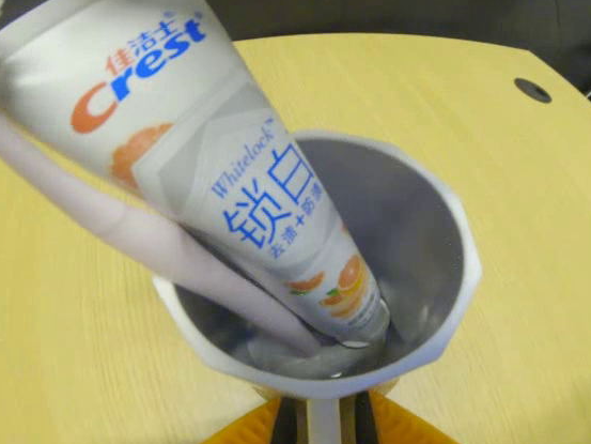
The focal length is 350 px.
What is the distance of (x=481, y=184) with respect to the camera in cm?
22.1

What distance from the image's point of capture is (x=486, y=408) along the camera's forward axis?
0.435 feet

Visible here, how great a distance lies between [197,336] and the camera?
2.71 inches

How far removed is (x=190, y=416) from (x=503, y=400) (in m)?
0.17

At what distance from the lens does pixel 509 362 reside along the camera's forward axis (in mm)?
148

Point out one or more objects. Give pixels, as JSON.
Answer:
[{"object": "pale yellow wood-grain table", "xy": [571, 257]}]

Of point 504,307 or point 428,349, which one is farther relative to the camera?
point 504,307

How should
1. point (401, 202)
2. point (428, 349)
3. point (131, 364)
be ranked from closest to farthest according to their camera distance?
point (428, 349) → point (401, 202) → point (131, 364)

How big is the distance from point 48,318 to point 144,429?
10.0cm

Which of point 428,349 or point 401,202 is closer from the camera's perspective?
point 428,349

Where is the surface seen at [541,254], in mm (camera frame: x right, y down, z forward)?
(165, 22, 187)

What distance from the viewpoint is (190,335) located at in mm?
69

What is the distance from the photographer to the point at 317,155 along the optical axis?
10.8 cm

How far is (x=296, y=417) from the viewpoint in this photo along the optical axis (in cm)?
11.8

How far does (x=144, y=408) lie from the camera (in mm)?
140

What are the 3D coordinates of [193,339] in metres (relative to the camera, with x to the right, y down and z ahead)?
(-0.023, 0.029, 0.069)

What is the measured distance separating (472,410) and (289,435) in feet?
0.34

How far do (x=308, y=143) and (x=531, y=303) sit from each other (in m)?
0.17
